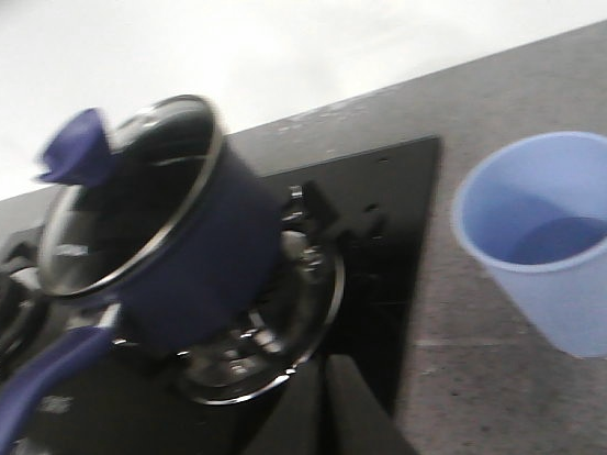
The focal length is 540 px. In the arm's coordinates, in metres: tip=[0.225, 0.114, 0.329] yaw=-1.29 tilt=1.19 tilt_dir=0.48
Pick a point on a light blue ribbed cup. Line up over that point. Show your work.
Light blue ribbed cup: at (549, 213)
Spot straight below the gripper: below the picture
Offset right in the picture ≈ 0.063 m
Offset up in the picture ≈ 0.168 m
Picture right, in the arm's axes = (cos(yaw), sin(yaw)) = (cos(-1.29), sin(-1.29)) = (0.277, -0.961)
Picture up, in the arm's axes = (-sin(yaw), cos(yaw)) = (0.961, 0.277)
Move = offset right * picture right + offset up * picture up = 0.063 * (0.277, -0.961) + 0.168 * (0.961, 0.277) = (0.179, -0.014) m
New position = tip + move = (0.225, 0.114) + (0.179, -0.014) = (0.404, 0.100) m
Distance to move = sqrt(0.179^2 + (-0.014)^2) = 0.180 m
Lined up before moving (within 0.02 m)? 0.180 >= 0.02, so no
